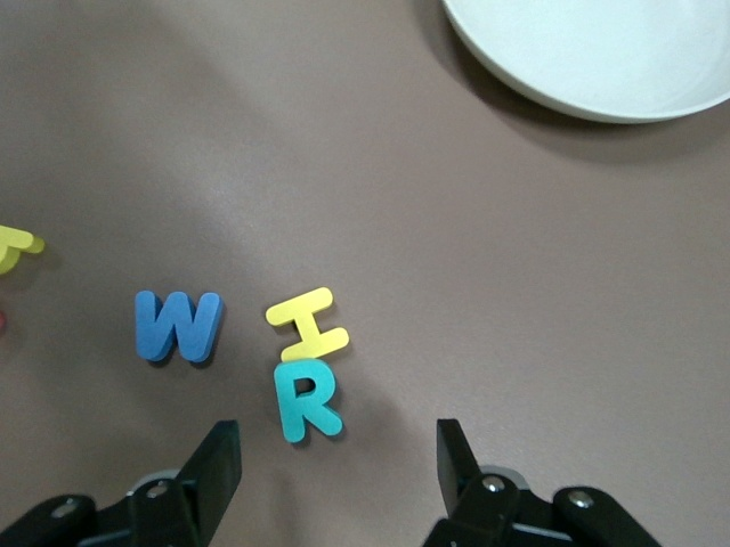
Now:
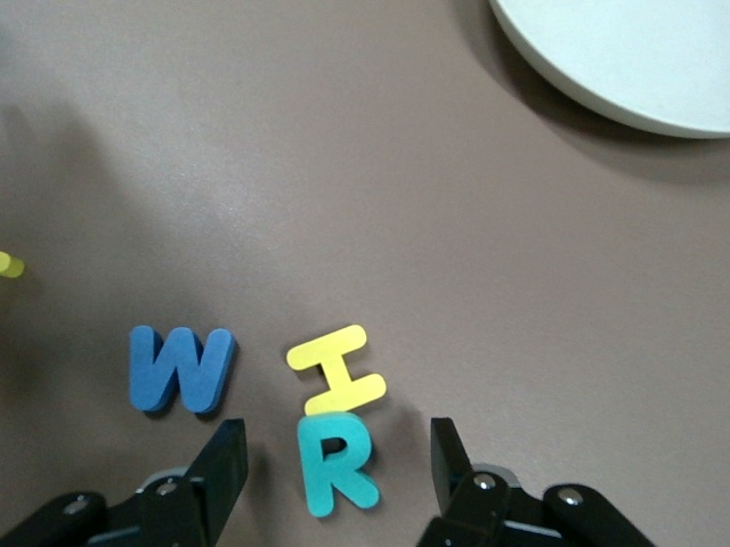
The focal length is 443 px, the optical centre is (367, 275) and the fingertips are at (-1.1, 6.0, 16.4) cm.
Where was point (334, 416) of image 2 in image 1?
[305, 362]
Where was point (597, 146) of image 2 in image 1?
[540, 132]
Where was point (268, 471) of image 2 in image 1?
[251, 407]
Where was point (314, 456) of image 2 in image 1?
[288, 393]
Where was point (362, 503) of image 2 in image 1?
[328, 431]
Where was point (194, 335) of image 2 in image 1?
[188, 298]
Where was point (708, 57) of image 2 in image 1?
[641, 50]
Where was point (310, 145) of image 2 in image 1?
[286, 135]
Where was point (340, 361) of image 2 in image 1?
[310, 318]
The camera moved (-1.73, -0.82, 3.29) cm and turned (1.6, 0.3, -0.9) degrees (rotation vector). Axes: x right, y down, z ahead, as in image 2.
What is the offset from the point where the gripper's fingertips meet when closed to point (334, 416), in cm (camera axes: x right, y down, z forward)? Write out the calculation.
In image 1: (305, 362)
Lens distortion: small
With the camera's turn undone = (305, 362) rotated by (-1.6, -0.3, 0.9) degrees = (301, 374)
Parallax in y = 374 - 416 = -42 px
Pixels from centre = 374 - 275 = 99 px
Depth = (focal length · move down - pixels from centre · move ahead) / parallax = (443 · (-0.82) - 99 · 3.29) / (-42) = (-363.26 - 325.71) / (-42) = -688.97 / (-42) = 16.4 cm
Right of the camera = (x - centre x) · depth / focal length = (334 - 367) · 16.4 / 443 = -1.2 cm
Down from the camera = (y - centre y) · depth / focal length = (416 - 275) · 16.4 / 443 = 5.2 cm
Offset = (right, down, depth) - fingertips = (-1.2, 5.2, 16.4) - (-1.1, 6.0, 16.4) = (-0.1, -0.8, 0.0) cm
If I closed now, would that point be between the fingertips? yes
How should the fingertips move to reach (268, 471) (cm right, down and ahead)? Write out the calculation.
In image 1: (251, 407)
Lens distortion: small
With the camera's turn undone = (251, 407) rotated by (-1.6, -0.3, 0.9) degrees = (245, 419)
Parallax in y = 419 - 471 = -52 px
Pixels from centre = 419 - 275 = 144 px
Depth = (focal length · move down - pixels from centre · move ahead) / parallax = (443 · (-0.82) - 144 · 3.29) / (-52) = (-363.26 - 473.76) / (-52) = -837.02 / (-52) = 16.1 cm
Right of the camera = (x - centre x) · depth / focal length = (268 - 367) · 16.1 / 443 = -3.6 cm
Down from the camera = (y - centre y) · depth / focal length = (471 - 275) · 16.1 / 443 = 7.1 cm
Offset = (right, down, depth) - fingertips = (-3.6, 7.1, 16.1) - (-1.1, 6.0, 16.4) = (-2.5, 1.1, -0.3) cm
If I closed now, would that point be between the fingertips? maybe
